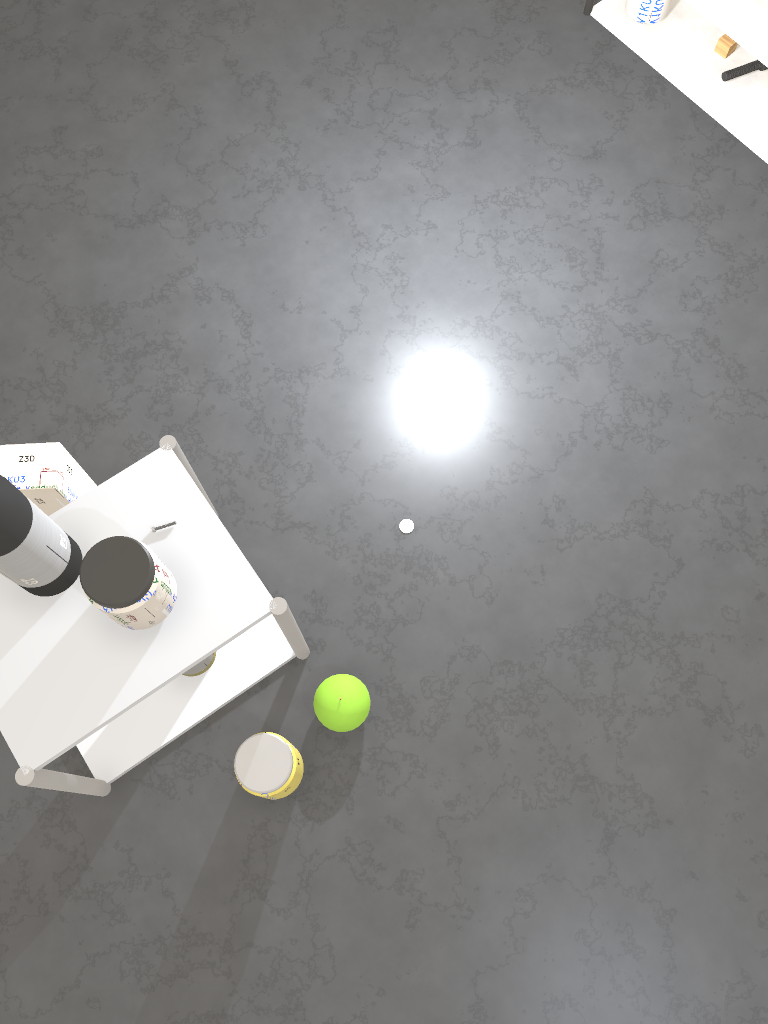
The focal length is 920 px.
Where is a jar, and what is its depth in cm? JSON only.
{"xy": [268, 766], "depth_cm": 111.1}
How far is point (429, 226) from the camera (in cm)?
150.7
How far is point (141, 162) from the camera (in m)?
1.560
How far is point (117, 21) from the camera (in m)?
1.667
